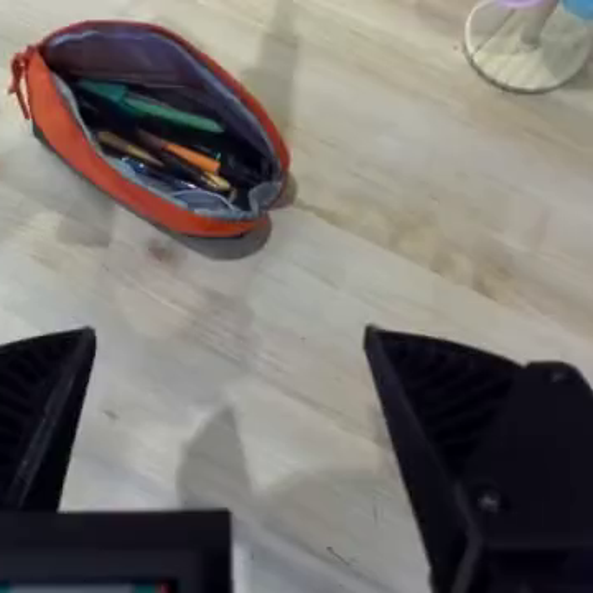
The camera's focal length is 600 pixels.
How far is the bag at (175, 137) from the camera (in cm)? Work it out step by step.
Real size ≈ 20.6 cm
Endpoints: (40, 43), (271, 203)
Size in the image = sqrt((271 - 40)^2 + (203 - 43)^2) = 281 px
Depth = focal length * real size / size in the image = 600 * 20.6 / 281 = 44.0 cm
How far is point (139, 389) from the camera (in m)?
0.46
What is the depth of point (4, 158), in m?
0.52
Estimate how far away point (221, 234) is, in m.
0.43
